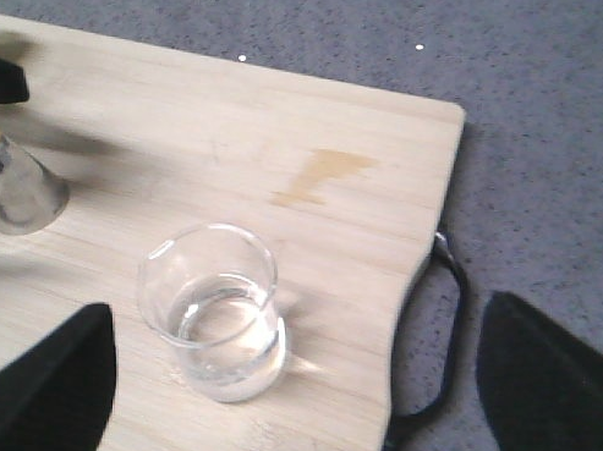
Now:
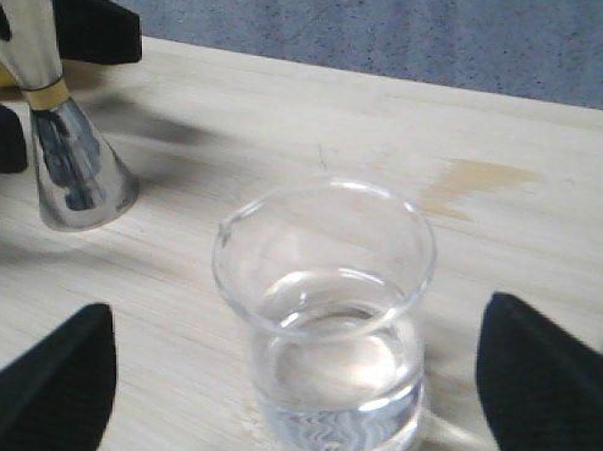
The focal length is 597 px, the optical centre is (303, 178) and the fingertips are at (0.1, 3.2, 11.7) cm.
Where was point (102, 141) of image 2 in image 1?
[31, 161]
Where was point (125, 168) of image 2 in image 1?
[54, 176]
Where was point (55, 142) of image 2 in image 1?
out of view
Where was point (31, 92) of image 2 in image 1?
out of view
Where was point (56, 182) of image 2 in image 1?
[0, 200]
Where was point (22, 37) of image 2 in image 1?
out of view
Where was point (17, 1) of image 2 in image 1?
out of view
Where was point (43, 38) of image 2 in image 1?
out of view
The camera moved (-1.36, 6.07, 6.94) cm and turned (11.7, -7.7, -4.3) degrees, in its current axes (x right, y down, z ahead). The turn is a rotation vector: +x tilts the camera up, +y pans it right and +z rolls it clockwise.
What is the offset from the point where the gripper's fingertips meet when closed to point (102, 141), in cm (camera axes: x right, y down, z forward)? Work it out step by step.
Match in image 1: (31, 161)
Lens distortion: small
Without the rotation = (31, 161) rotated by (-11.7, 7.7, 4.3) degrees = (118, 265)
Parallax in y = 265 − 141 = 124 px
Pixels from centre = 265 − 178 = 87 px
Depth = (focal length × move down − pixels from centre × move ahead) ÷ parallax = (597 × 6.07 − 87 × 6.94) ÷ 124 = (3623.79 − 603.78) ÷ 124 = 3020.01 ÷ 124 = 24.4 cm
Right of the camera = (x − centre x) × depth ÷ focal length = (102 − 303) × 24.4 ÷ 597 = -8.2 cm
Down from the camera = (y − centre y) × depth ÷ focal length = (141 − 178) × 24.4 ÷ 597 = -1.5 cm
Offset = (right, down, depth) − fingertips = (-8.2, -1.5, 24.4) − (0.1, 3.2, 11.7) = (-8.3, -4.7, 12.7) cm
If I closed now, would that point be between the fingertips? no
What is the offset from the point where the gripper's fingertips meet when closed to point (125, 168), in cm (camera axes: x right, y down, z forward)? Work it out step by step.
Match in image 1: (54, 176)
Lens distortion: small
Without the rotation = (54, 176) rotated by (-11.7, 7.7, 4.3) degrees = (137, 281)
Parallax in y = 281 − 168 = 113 px
Pixels from centre = 281 − 178 = 103 px
Depth = (focal length × move down − pixels from centre × move ahead) ÷ parallax = (597 × 6.07 − 103 × 6.94) ÷ 113 = (3623.79 − 714.82) ÷ 113 = 2908.97 ÷ 113 = 25.7 cm
Right of the camera = (x − centre x) × depth ÷ focal length = (125 − 303) × 25.7 ÷ 597 = -7.7 cm
Down from the camera = (y − centre y) × depth ÷ focal length = (168 − 178) × 25.7 ÷ 597 = -0.4 cm
Offset = (right, down, depth) − fingertips = (-7.7, -0.4, 25.7) − (0.1, 3.2, 11.7) = (-7.8, -3.6, 14.0) cm
If I closed now, would that point be between the fingertips? no
